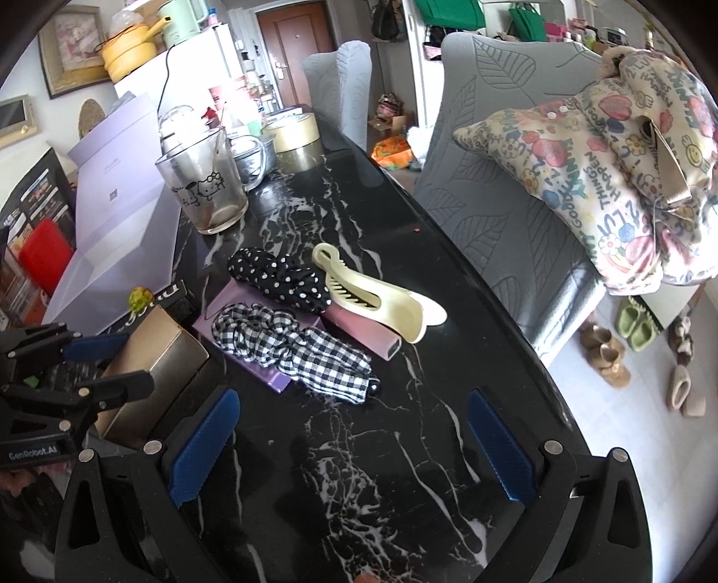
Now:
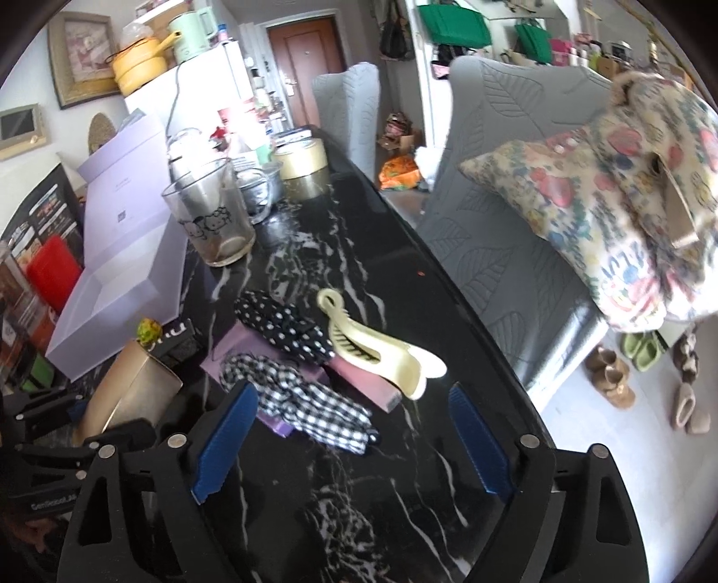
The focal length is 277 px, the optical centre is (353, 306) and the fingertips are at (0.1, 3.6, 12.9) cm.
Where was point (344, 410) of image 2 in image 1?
[343, 354]
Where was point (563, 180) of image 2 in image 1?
[556, 143]
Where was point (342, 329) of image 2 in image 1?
[339, 279]
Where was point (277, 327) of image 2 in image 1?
[271, 277]
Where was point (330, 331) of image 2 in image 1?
[327, 281]
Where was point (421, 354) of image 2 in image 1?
[420, 300]
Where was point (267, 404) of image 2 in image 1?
[261, 351]
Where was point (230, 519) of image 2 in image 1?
[222, 488]
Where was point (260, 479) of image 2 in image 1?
[255, 440]
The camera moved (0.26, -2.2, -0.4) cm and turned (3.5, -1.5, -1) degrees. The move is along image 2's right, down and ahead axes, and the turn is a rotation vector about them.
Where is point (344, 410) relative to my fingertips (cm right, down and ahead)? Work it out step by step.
In image 1: (343, 354)
Lens distortion: too large to triangulate
Depth by eye ~ 13.7 cm
Right of the camera ~ -0.4 cm
Down from the camera ~ 5.4 cm
From the fingertips = (right, down, depth) - fingertips = (-0.4, 5.4, 13.7) - (0.1, 3.6, 12.9) = (-0.5, 1.8, 0.8) cm
If I closed now, would that point be between the fingertips? no
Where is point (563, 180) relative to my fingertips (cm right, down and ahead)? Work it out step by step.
In image 1: (556, 143)
Lens distortion: too large to triangulate
Depth by eye ~ 17.3 cm
Right of the camera ~ 18.6 cm
Down from the camera ~ -11.2 cm
From the fingertips = (right, down, depth) - fingertips = (18.6, -11.2, 17.3) - (0.1, 3.6, 12.9) = (18.5, -14.8, 4.4) cm
If I closed now, would that point be between the fingertips? no
